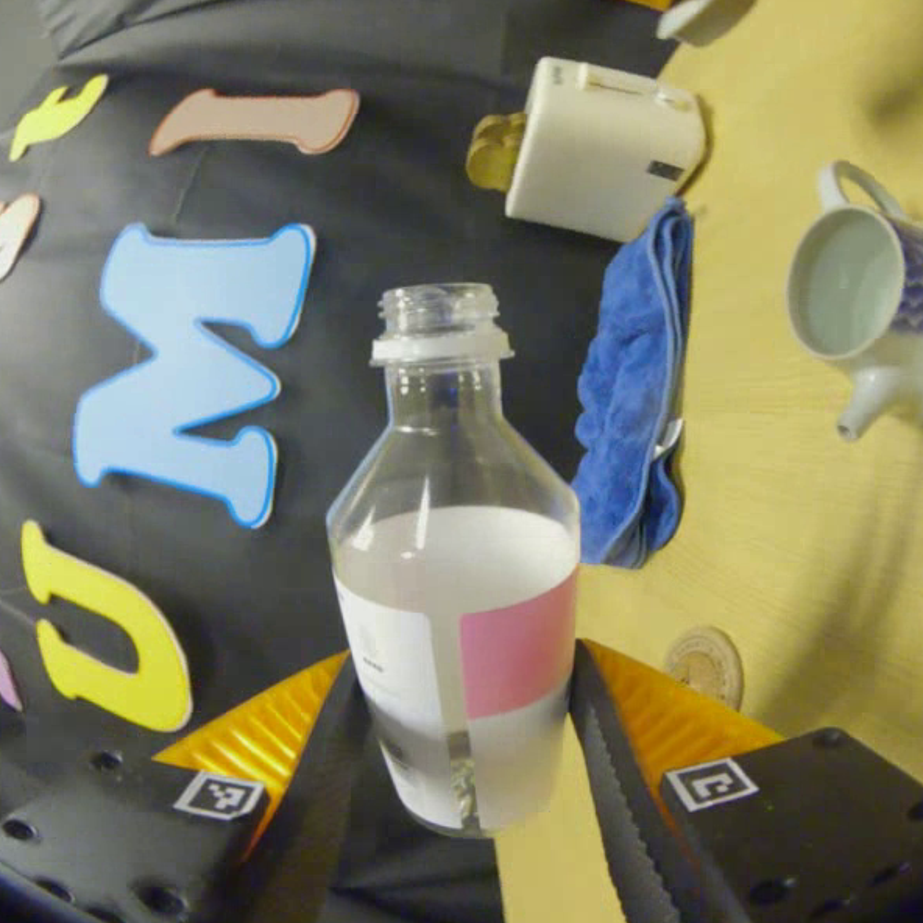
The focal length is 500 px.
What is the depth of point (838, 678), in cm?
14.1
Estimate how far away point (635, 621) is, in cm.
36.3
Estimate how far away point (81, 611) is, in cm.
52.5
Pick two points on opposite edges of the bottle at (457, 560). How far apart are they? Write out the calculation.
True span ≈ 5.4 cm
Edges: (331, 560), (579, 560)
Apparent span = 579 - 331 = 248 px
